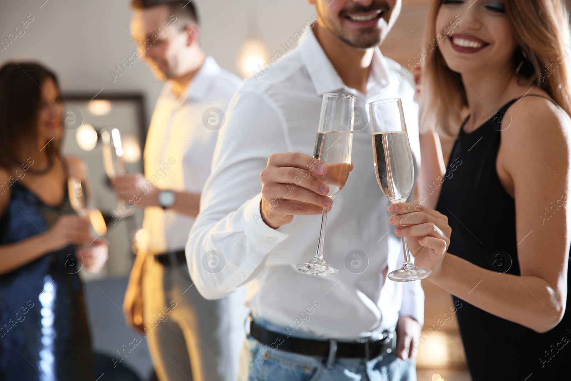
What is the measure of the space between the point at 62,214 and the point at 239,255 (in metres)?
1.49

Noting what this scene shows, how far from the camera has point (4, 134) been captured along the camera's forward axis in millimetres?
2064

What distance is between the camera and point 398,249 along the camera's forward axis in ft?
3.45

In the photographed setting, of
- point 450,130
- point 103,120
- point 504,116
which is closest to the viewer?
point 504,116

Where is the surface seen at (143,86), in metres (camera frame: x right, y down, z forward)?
(-1.02, -0.75, 3.05)

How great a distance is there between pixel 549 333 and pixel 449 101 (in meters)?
0.70

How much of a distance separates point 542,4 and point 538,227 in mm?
551

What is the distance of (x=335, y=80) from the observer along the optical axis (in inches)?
40.4

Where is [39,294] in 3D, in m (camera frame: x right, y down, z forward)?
(-1.13, 0.48, 1.95)

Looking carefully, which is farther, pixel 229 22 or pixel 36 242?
pixel 229 22

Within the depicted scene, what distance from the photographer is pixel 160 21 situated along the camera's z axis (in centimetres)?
201

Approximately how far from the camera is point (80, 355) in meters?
2.11

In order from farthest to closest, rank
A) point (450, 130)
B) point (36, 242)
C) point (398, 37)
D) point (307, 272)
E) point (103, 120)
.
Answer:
point (103, 120) > point (398, 37) > point (36, 242) > point (450, 130) > point (307, 272)

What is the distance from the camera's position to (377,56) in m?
1.16

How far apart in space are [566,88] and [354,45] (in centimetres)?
52

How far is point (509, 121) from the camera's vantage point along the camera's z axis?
0.96 metres

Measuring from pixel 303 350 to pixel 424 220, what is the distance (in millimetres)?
430

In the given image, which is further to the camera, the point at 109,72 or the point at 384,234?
the point at 109,72

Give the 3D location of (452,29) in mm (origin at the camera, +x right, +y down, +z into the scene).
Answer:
(437, -422, 1109)

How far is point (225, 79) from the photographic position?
2.04 m

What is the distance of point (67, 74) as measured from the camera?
9.74ft

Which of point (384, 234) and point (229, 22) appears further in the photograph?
point (229, 22)

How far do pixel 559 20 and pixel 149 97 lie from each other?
103 inches
